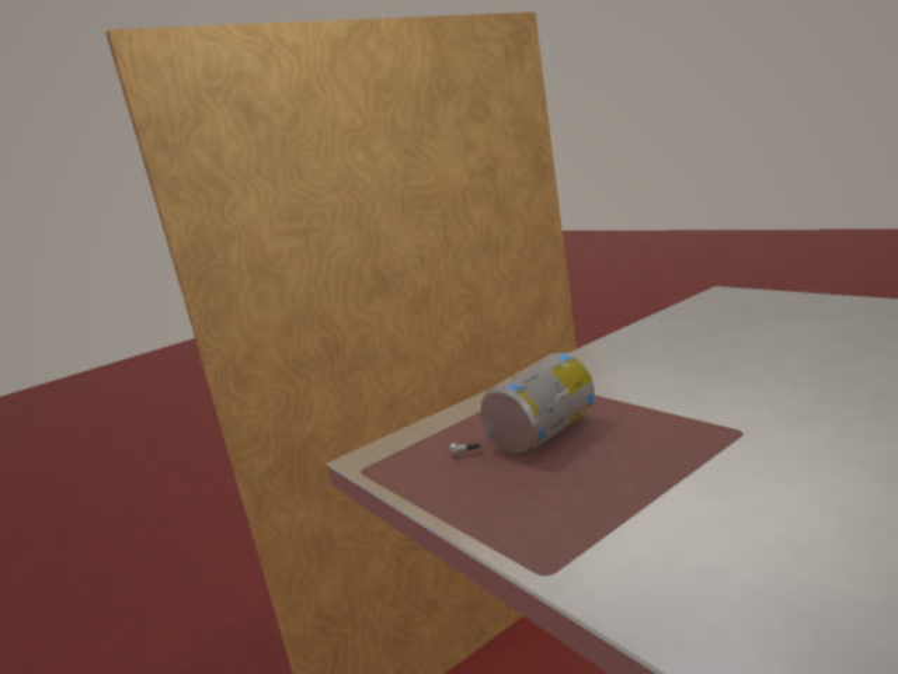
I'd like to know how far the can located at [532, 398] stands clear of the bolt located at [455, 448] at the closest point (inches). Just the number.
0.5
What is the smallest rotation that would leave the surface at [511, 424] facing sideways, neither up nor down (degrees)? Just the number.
0
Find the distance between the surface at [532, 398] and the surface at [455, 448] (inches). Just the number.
3.9
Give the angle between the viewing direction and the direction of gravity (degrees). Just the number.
74
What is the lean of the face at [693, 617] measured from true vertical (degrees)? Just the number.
90
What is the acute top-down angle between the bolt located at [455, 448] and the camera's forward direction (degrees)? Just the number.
89
